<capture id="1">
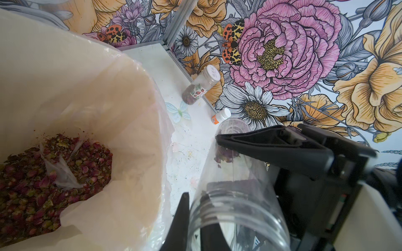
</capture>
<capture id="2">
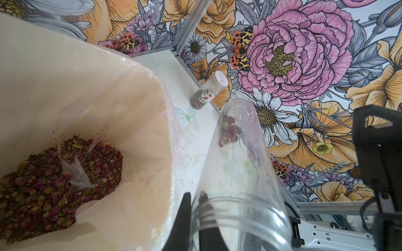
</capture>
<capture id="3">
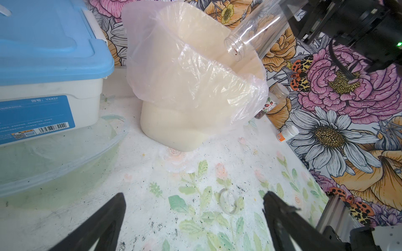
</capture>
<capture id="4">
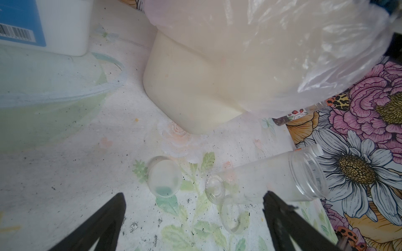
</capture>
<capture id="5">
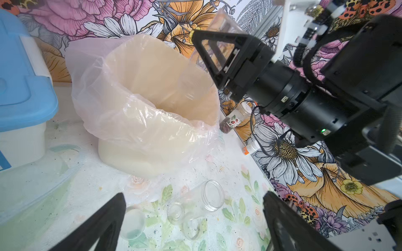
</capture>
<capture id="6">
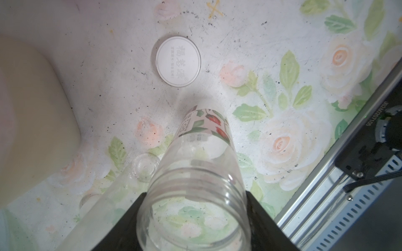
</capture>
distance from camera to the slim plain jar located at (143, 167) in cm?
24.3 centimeters
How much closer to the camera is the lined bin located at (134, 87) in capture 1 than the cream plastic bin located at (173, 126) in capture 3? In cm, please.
12.1 centimeters
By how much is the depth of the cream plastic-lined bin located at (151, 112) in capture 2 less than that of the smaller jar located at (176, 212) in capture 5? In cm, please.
19.3 centimeters
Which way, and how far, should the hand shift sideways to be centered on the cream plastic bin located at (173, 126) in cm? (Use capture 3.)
5.1 centimeters left
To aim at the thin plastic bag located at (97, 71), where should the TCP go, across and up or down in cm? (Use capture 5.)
13.0 centimeters left, 5.9 centimeters up
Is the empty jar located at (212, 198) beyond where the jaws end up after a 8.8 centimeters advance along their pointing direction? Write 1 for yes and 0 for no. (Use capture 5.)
1
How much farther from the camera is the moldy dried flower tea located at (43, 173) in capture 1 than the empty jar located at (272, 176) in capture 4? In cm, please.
7.1 centimeters
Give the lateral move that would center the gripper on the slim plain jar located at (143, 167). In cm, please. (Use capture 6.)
9.1 centimeters left
